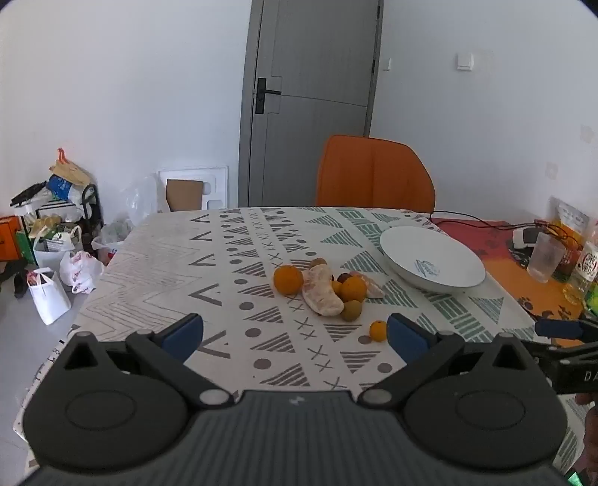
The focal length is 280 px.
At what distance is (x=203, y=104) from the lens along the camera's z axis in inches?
57.75

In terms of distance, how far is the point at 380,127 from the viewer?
165.7 centimetres

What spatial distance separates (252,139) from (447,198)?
1.193 meters

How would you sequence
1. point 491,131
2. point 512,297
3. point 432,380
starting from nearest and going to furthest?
point 432,380
point 512,297
point 491,131

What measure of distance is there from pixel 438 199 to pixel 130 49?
6.481 feet

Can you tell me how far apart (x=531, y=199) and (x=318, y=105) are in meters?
1.381

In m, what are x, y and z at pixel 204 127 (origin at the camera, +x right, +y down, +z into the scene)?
(-0.569, -0.757, 1.539)

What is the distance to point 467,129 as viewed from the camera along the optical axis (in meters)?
0.979

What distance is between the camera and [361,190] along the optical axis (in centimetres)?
92.9

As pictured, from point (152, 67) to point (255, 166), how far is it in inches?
37.94

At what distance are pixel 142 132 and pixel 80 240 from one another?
766mm

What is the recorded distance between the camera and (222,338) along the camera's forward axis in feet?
0.977

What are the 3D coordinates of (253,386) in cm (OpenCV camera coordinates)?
(-4.2, 13.4, 24.7)

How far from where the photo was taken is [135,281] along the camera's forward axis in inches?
14.11

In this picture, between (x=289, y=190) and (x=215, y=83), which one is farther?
(x=289, y=190)

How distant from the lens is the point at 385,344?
1.014 feet

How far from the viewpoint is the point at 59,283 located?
1.051 metres

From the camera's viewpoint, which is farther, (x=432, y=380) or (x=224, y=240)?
(x=224, y=240)

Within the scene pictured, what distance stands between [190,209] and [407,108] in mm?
1476

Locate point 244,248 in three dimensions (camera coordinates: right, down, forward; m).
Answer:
(-0.089, -0.002, 0.470)

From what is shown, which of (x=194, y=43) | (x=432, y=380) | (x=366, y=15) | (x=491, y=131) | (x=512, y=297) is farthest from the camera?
(x=366, y=15)

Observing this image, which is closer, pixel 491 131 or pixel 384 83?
pixel 491 131

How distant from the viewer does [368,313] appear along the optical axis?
1.167 feet
